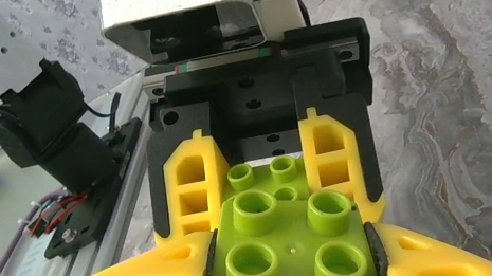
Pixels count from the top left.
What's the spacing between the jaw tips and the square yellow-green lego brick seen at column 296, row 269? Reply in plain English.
1.7 centimeters, roughly.

